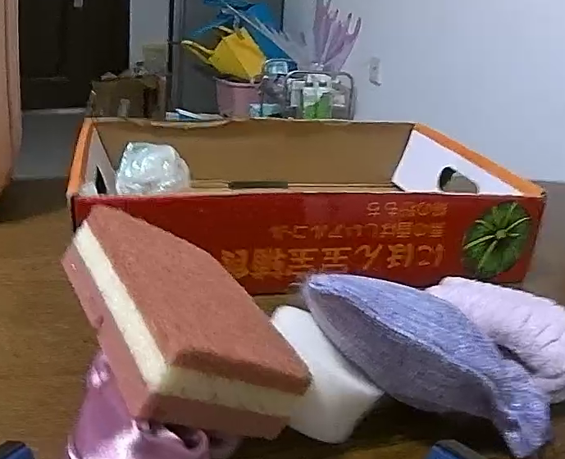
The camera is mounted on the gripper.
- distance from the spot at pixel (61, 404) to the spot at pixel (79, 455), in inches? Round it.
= 4
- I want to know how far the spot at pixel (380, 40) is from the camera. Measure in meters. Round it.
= 1.90
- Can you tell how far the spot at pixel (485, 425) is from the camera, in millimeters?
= 282
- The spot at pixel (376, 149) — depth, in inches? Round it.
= 24
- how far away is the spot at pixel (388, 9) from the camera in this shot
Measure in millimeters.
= 1817
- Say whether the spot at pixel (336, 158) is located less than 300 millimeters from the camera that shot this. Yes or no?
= no
